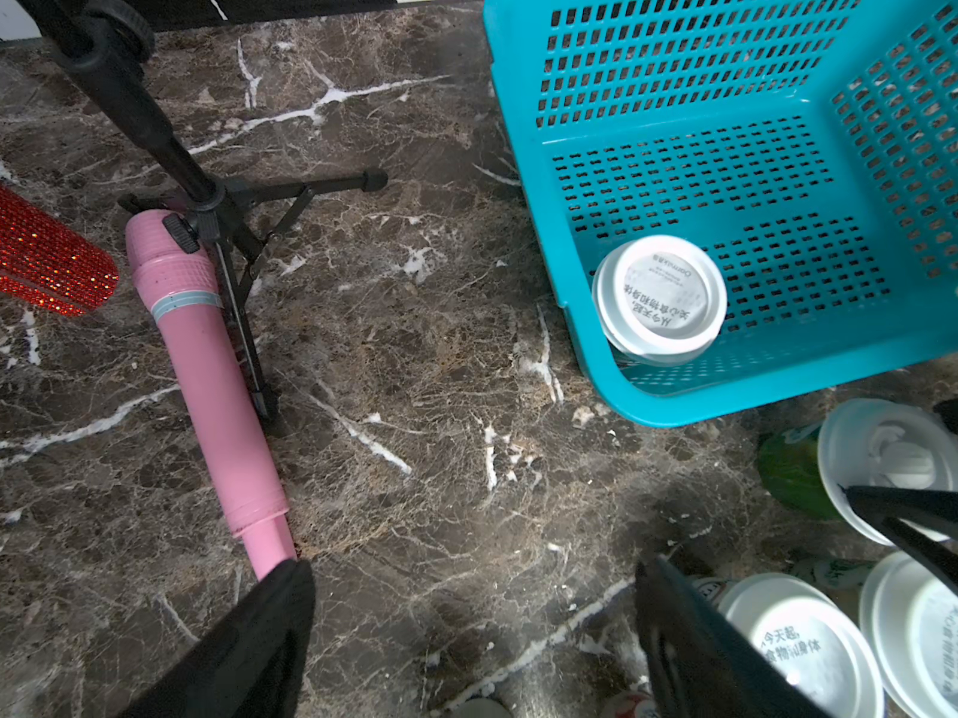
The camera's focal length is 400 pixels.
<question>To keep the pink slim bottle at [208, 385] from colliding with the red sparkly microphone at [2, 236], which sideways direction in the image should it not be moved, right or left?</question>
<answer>left</answer>
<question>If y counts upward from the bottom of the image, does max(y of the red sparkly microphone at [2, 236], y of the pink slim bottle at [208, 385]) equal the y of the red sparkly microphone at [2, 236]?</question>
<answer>yes</answer>
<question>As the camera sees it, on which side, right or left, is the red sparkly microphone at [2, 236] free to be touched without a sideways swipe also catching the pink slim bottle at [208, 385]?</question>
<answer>left</answer>
